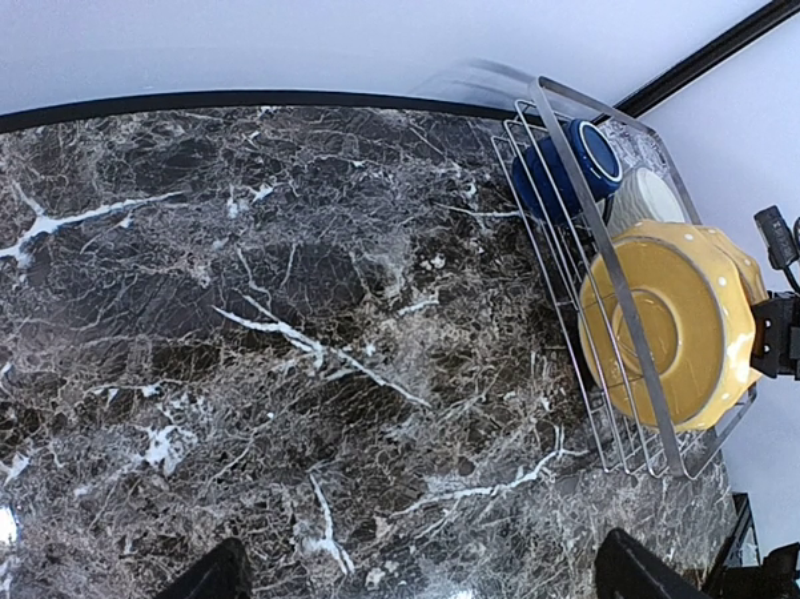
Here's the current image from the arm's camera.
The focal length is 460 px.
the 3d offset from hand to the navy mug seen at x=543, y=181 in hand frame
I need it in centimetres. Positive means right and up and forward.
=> (12.3, 4.0, 38.3)
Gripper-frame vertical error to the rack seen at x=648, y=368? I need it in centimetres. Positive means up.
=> -8.2
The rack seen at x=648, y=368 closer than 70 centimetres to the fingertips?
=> Yep.
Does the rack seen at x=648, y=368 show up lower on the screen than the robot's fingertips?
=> Nope.
